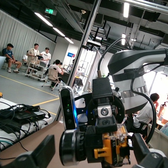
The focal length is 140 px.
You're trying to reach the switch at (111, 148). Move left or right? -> Right
